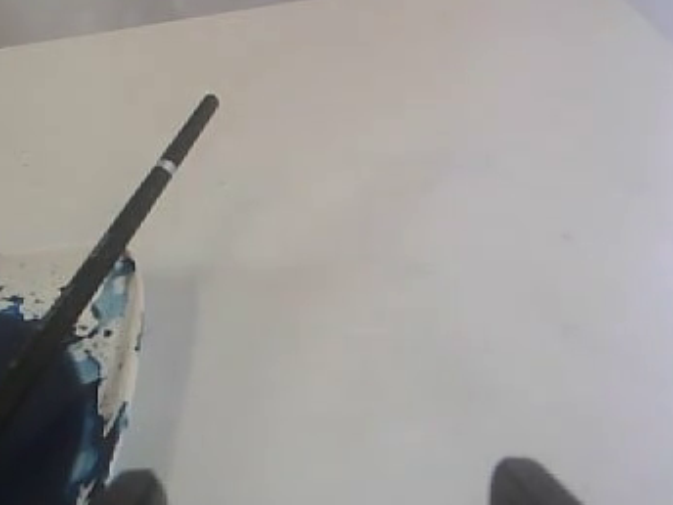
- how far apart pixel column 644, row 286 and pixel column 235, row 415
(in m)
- 0.172 metres
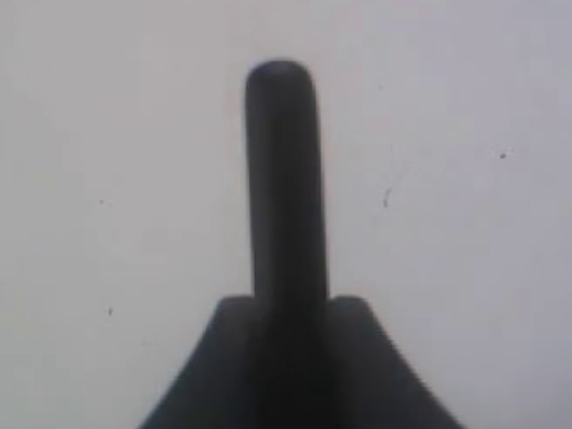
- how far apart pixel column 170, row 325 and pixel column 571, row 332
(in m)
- 0.140 metres
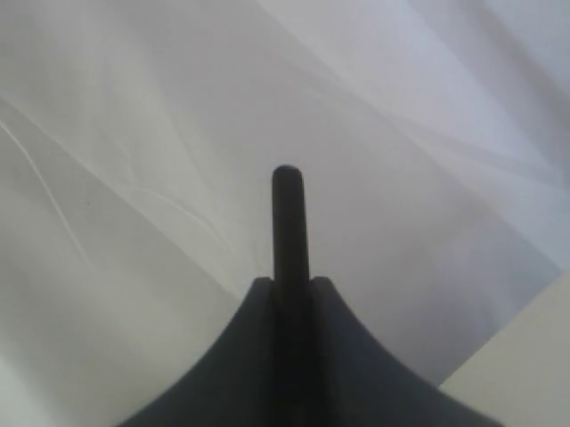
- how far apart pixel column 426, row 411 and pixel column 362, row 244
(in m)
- 0.389 metres
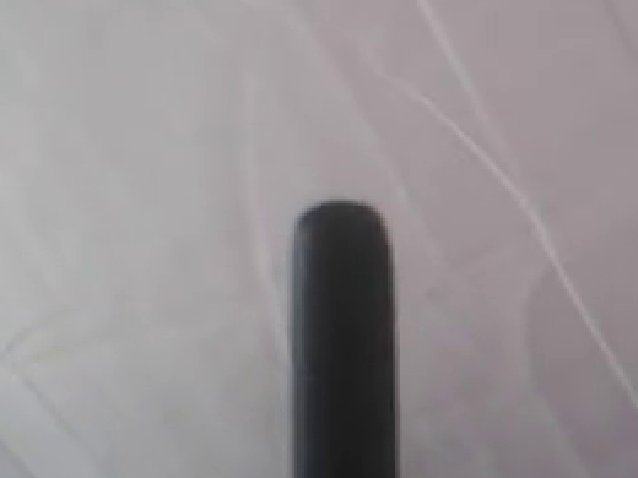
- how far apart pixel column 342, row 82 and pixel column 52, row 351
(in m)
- 0.252 metres
